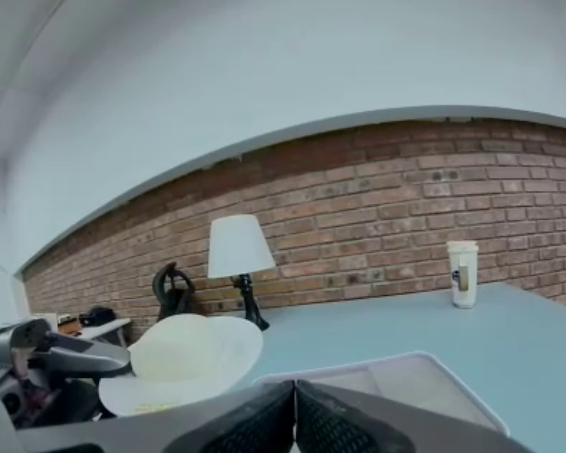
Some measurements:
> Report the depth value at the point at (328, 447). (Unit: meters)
0.058 meters
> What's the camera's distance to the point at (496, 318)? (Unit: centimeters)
36.6 centimeters
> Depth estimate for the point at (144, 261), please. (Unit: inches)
44.0 inches
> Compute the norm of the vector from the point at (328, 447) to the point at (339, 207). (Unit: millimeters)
827 millimeters
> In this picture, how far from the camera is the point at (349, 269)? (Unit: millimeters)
812 millimeters
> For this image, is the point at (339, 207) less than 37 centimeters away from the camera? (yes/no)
no
